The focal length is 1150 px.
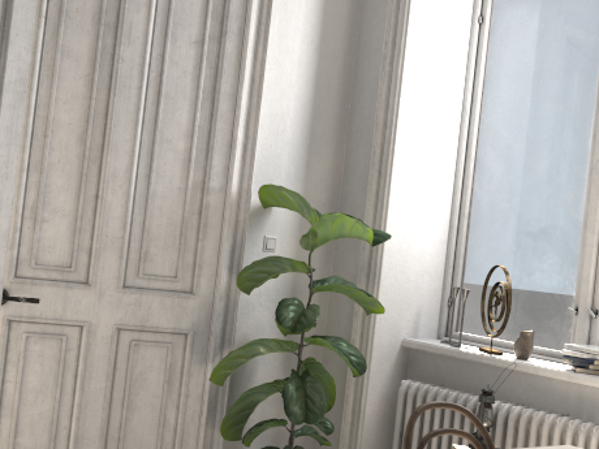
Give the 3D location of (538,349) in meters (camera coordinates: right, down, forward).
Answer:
(1.15, 0.60, 5.54)

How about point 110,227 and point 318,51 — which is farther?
point 318,51

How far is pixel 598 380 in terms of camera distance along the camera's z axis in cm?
494

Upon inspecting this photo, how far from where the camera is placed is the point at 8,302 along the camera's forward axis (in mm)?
5266

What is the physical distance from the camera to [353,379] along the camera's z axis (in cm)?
577

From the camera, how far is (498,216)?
19.1ft

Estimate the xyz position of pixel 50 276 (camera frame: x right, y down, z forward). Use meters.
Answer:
(-1.14, 0.24, 5.34)

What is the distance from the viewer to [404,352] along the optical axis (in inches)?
231

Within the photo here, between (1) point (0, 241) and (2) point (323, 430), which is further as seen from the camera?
(2) point (323, 430)

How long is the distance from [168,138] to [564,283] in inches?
79.0

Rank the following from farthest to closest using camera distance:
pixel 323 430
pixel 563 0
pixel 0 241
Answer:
pixel 563 0 > pixel 323 430 > pixel 0 241

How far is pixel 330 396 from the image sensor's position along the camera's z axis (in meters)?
5.59

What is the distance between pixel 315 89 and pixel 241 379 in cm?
150

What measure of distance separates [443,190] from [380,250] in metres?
0.52

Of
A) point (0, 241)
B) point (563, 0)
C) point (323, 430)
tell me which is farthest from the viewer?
point (563, 0)

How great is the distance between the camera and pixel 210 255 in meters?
5.53

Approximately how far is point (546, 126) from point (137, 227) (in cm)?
205

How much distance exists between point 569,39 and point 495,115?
1.84 ft

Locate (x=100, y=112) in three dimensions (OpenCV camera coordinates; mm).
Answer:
(-918, -520, 5378)

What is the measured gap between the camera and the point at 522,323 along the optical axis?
18.6 ft

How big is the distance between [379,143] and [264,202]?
0.67m

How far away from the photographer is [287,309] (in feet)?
17.0

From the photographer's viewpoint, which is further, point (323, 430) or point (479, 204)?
point (479, 204)
